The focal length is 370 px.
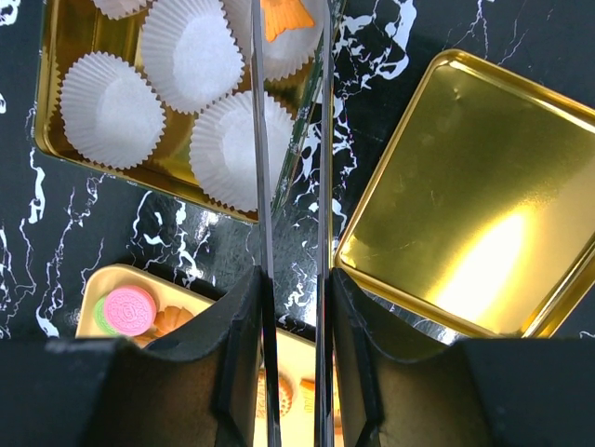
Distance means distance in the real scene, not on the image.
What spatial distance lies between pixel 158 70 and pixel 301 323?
0.725ft

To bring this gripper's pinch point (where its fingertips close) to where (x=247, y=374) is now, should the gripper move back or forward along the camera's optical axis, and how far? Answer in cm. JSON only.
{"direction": "back", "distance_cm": 6.0}

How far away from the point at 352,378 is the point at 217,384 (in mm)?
31

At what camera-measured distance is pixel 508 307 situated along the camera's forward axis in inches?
11.18

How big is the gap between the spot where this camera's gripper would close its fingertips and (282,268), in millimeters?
152

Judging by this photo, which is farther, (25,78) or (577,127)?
(25,78)

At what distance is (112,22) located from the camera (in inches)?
10.33

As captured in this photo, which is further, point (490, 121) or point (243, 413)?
point (490, 121)

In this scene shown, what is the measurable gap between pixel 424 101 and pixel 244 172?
0.442 ft

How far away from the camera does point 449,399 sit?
0.118 feet

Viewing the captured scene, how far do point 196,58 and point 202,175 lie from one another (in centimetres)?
7.6

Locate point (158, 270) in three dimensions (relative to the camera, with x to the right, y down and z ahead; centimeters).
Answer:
(-12.4, 3.7, 31.5)

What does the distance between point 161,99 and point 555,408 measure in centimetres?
26.2

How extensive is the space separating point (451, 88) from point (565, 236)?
13.7 centimetres

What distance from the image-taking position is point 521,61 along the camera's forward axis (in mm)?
238

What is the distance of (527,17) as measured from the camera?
231 mm

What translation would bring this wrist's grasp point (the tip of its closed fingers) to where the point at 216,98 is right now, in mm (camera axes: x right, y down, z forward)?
(-55, -105, 91)

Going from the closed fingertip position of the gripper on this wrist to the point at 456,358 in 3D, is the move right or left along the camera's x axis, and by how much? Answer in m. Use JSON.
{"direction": "right", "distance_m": 0.016}

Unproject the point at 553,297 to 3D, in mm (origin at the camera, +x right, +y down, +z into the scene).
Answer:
(193, 54, 276)

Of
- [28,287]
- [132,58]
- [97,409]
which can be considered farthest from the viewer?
[28,287]

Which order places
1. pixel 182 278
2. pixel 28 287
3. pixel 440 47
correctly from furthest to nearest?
pixel 28 287, pixel 182 278, pixel 440 47

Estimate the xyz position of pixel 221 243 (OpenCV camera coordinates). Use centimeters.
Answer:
(-6.6, 1.3, 30.1)

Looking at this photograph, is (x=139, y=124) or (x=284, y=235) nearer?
(x=139, y=124)

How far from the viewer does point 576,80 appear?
23.7 centimetres

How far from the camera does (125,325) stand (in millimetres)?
312

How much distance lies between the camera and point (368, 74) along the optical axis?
0.827 ft

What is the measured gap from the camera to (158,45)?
9.26 inches
